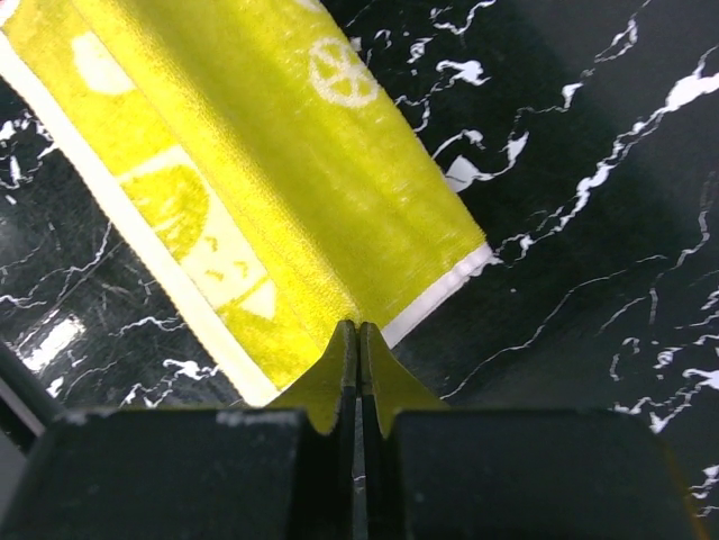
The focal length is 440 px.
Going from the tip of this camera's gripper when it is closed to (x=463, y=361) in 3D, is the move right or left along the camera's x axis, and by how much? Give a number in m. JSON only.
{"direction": "right", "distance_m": 0.052}

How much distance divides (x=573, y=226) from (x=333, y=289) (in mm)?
125

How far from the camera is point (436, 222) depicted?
0.668 feet

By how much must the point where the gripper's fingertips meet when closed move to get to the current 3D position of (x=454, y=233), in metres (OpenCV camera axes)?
(0.044, -0.039, 0.055)

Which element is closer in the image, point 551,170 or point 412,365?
point 551,170

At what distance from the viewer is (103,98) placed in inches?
8.53

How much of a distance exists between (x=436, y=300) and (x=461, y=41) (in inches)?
4.79

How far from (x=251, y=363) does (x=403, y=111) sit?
0.484 ft

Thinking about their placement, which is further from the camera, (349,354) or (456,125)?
(456,125)

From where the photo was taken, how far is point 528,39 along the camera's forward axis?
0.20 meters

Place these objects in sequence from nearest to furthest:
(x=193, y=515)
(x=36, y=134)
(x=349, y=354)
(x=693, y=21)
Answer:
(x=193, y=515) < (x=349, y=354) < (x=693, y=21) < (x=36, y=134)

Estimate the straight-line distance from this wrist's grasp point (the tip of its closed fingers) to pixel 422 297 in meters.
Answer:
0.07

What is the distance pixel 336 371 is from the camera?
10.0cm

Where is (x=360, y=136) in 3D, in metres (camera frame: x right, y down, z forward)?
(-0.002, -0.063, 0.200)

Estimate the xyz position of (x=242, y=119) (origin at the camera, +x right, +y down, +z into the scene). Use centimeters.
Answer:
(-5.3, -6.7, 18.9)

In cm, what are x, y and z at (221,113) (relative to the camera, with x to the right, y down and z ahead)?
(-6.0, -6.8, 18.3)

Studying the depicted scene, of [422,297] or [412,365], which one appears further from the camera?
[412,365]

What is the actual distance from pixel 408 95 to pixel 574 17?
0.266 ft

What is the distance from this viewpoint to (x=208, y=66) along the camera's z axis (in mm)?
191

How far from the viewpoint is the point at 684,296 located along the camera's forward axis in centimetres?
20.8

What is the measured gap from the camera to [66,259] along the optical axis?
0.24 metres

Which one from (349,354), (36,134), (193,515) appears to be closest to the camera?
(193,515)

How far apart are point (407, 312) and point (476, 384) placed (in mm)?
56

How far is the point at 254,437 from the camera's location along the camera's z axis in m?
0.03

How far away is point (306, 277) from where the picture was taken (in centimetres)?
16.6

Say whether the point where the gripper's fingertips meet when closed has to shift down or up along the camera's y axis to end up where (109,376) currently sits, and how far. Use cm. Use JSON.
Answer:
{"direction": "down", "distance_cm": 3.8}

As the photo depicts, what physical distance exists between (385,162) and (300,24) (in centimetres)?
7.3
